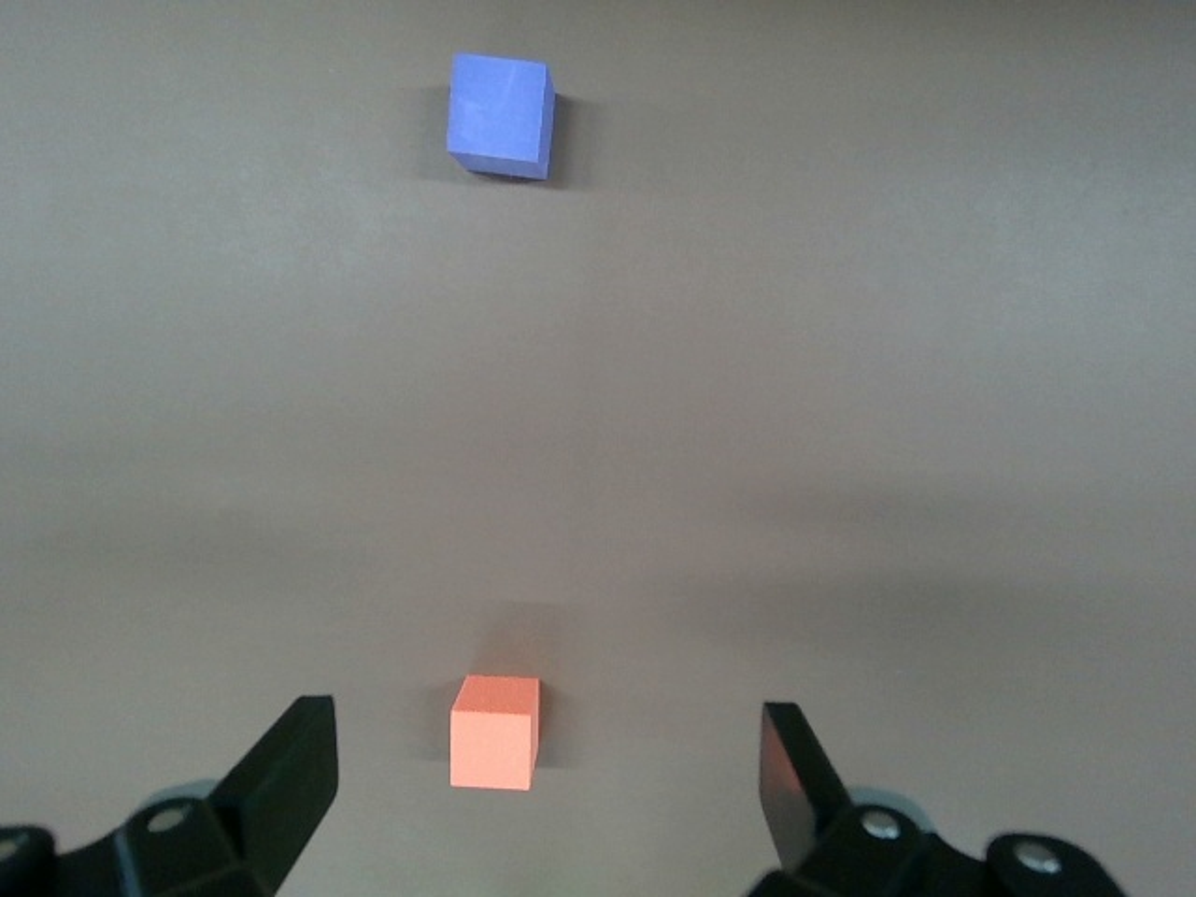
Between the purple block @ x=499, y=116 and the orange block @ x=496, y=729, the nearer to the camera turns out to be the purple block.
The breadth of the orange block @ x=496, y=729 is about 6.6 cm.
